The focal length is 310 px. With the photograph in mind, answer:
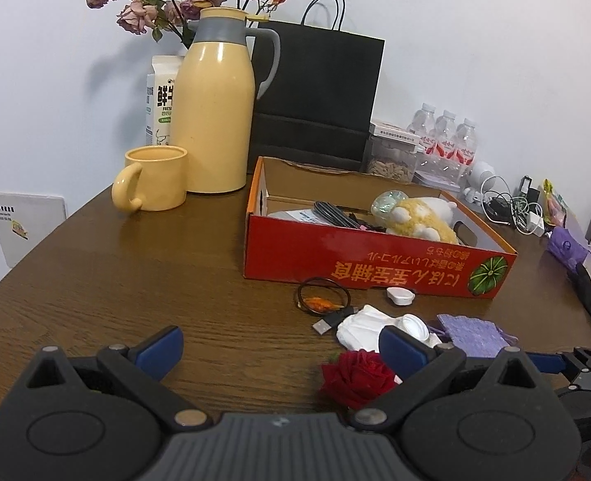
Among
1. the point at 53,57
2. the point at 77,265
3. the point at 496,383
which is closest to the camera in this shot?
the point at 496,383

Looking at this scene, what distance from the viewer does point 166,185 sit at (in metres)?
0.400

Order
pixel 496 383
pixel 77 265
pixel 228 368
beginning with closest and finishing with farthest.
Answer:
pixel 496 383
pixel 228 368
pixel 77 265

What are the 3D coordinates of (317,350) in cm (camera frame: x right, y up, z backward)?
(1.9, -8.8, -23.7)

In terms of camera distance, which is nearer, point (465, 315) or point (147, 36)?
point (465, 315)

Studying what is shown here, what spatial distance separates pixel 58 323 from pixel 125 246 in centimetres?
13.6

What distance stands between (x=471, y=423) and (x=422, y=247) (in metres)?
0.262

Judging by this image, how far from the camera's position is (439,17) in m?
0.552

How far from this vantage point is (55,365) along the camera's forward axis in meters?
0.067

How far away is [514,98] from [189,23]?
32.77 inches

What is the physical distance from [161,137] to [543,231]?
979mm

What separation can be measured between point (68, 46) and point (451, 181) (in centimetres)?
108.8

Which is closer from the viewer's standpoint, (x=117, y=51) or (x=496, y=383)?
(x=496, y=383)

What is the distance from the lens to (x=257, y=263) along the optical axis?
0.295 m

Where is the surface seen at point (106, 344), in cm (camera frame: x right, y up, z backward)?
(-14.7, -8.1, -19.8)

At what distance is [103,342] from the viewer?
0.652 ft

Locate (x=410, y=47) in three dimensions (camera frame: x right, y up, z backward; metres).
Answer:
(0.280, 0.465, -0.598)

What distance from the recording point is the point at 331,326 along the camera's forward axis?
255mm

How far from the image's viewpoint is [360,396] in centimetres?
17.4

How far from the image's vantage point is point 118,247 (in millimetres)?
316

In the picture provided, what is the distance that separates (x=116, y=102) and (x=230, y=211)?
515mm

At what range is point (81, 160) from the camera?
2.280 feet

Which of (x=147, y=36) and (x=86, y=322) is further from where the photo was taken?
(x=147, y=36)
